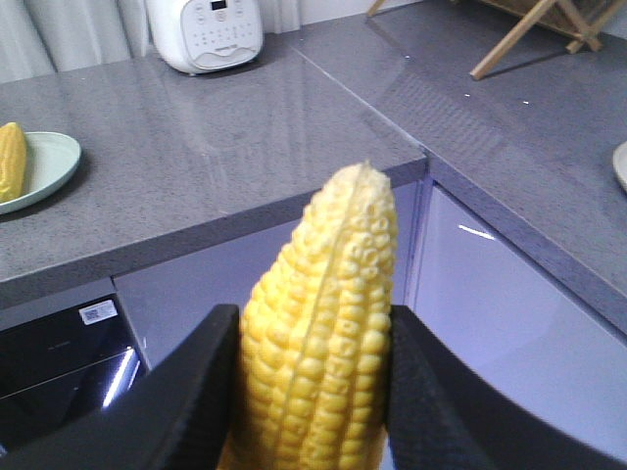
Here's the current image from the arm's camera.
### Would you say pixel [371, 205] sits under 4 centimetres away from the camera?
No

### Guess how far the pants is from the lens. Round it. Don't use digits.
No pants in this image

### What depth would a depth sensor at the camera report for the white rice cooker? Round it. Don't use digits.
Ninety-two centimetres

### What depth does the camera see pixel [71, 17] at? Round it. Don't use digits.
Ninety-one centimetres

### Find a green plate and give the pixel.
[49, 157]

